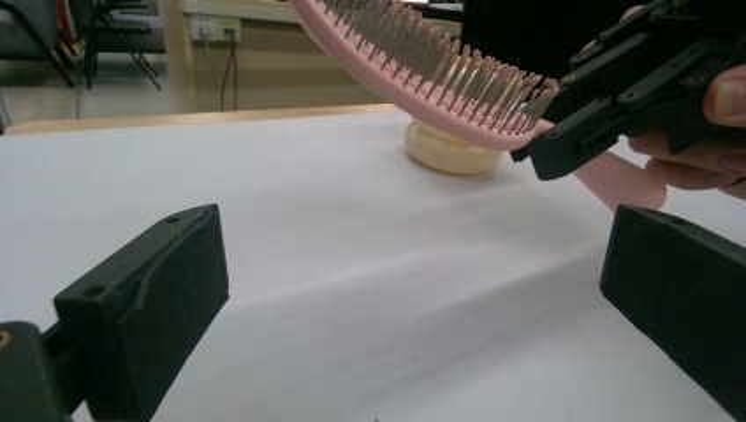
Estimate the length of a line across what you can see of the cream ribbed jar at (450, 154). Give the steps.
Actual size ≈ 9.5 cm
Opposite edges: (405, 137), (492, 170)
Size in pixels = √((492 - 405)² + (170 - 137)²) = 93 px
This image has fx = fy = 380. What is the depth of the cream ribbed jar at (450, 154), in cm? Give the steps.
Depth = focal length × actual size / size in pixels = 380 × 9.5 / 93 = 38.8 cm
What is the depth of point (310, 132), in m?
0.432
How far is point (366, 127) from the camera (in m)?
0.474
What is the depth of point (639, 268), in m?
0.070
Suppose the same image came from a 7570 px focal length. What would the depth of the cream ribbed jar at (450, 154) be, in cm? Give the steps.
Depth = focal length × actual size / size in pixels = 7570 × 9.5 / 93 = 773.3 cm
